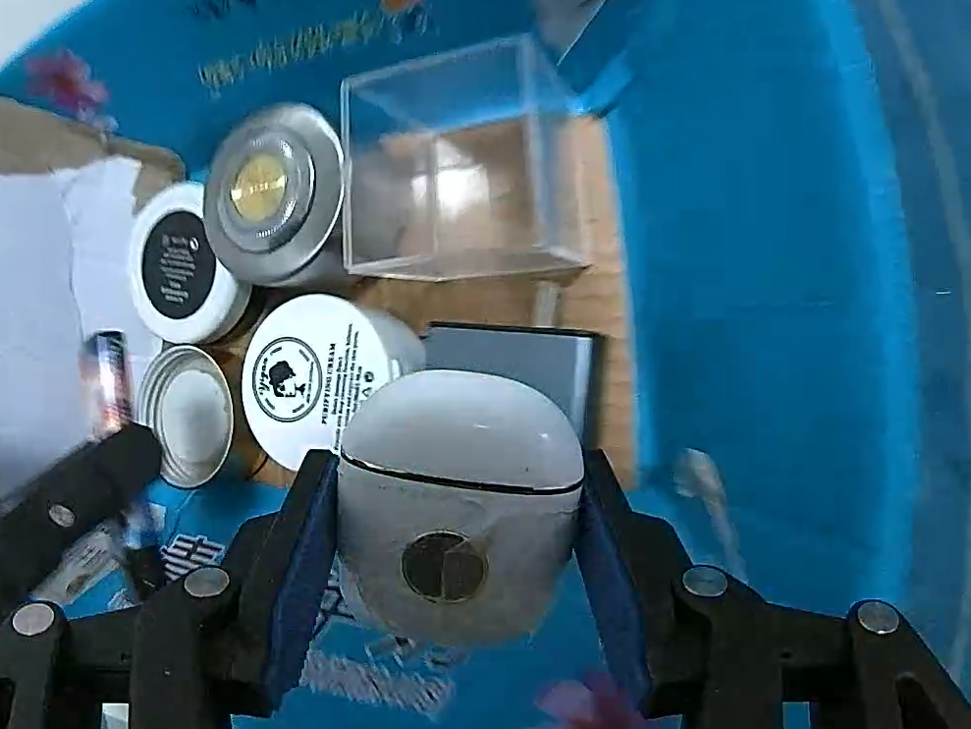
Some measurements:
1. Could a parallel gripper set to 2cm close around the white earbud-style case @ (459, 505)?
No.
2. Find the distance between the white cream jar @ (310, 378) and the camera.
About 23.4cm.
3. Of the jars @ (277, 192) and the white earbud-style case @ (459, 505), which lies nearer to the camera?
The white earbud-style case.
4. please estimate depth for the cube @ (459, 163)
About 25.2cm.
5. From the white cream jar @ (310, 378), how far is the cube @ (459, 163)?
About 10.9cm.
